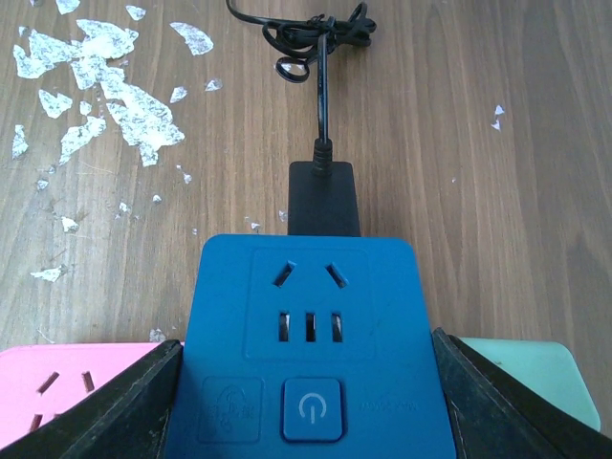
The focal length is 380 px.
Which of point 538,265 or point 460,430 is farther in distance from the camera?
point 538,265

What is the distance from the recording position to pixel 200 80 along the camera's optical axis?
20.0cm

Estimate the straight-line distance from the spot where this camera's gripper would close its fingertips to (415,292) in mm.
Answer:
32

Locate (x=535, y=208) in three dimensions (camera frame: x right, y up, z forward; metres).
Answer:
(0.122, 0.012, 0.199)

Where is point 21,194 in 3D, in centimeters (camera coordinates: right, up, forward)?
(-13.8, 1.8, 17.9)

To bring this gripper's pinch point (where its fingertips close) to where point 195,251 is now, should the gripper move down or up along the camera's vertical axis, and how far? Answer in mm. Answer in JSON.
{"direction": "up", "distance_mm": 23}

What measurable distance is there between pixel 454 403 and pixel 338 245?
4.7 cm

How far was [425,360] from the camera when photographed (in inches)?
3.36

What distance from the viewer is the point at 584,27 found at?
0.229 m

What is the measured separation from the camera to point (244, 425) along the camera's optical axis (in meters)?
0.075

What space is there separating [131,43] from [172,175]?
8.1cm

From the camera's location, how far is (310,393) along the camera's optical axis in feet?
0.258

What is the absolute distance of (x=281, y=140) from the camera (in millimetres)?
196

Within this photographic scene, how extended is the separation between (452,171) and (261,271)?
0.465ft

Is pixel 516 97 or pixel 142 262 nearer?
pixel 142 262

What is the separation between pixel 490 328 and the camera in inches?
7.18

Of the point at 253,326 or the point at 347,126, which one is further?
the point at 347,126

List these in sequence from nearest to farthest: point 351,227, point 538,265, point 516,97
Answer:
point 351,227 → point 538,265 → point 516,97

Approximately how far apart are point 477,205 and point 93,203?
194 mm

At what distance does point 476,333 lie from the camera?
181 mm

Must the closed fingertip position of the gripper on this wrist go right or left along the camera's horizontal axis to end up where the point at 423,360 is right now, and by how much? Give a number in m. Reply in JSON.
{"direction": "right", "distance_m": 0.026}

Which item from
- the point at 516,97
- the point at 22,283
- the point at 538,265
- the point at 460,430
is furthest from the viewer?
the point at 516,97

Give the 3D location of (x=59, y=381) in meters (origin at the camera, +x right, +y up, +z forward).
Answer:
(-0.089, -0.054, 0.132)

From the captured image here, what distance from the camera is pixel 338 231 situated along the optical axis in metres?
0.131

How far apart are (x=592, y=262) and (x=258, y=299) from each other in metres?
0.191

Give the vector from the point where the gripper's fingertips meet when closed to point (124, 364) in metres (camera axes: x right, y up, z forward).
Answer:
(-0.068, -0.016, 0.041)

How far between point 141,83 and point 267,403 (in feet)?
0.599
